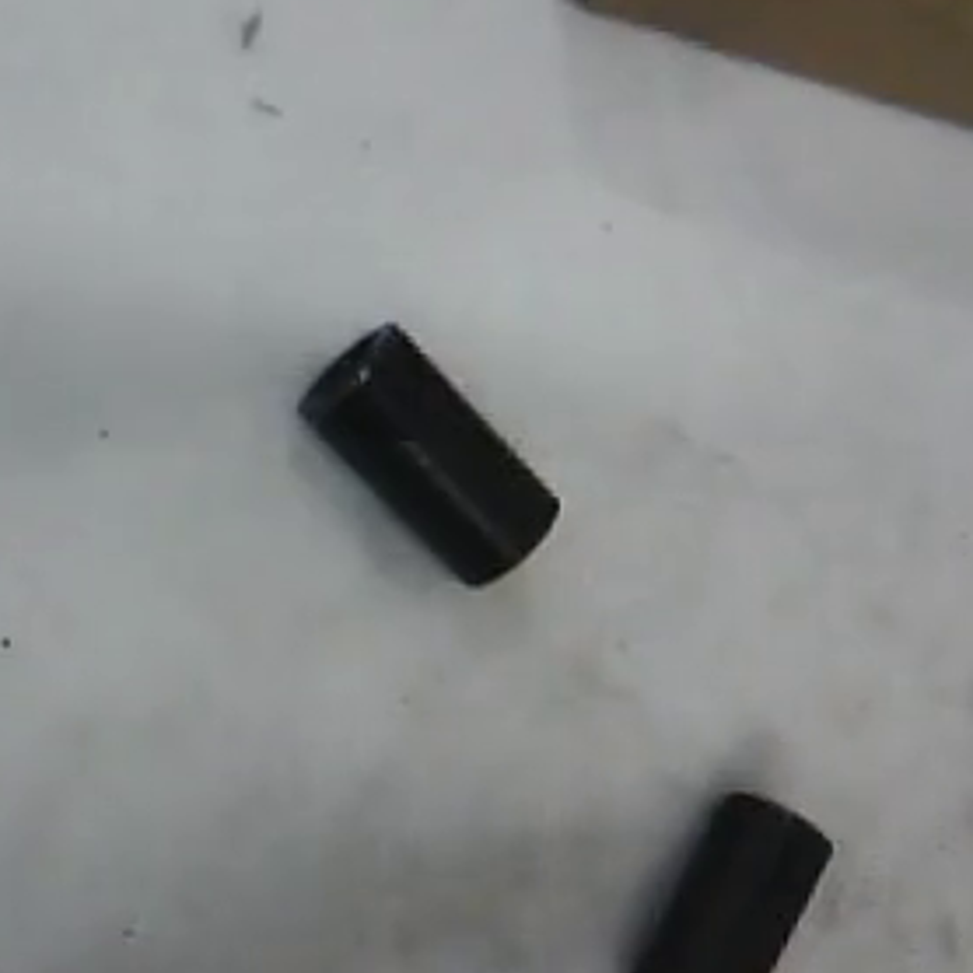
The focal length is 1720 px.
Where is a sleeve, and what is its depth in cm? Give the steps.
Position in the image: (733, 911)
Edges: (670, 886), (786, 944)
Span in pixels = √((786 − 670)² + (944 − 886)²) = 130 px
True span ≈ 1.9 cm
Distance = focal length × true span / span in pixels = 1720 × 1.9 / 130 = 25.1 cm
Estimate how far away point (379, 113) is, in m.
0.243
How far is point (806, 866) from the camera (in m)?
0.257
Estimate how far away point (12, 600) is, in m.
0.214
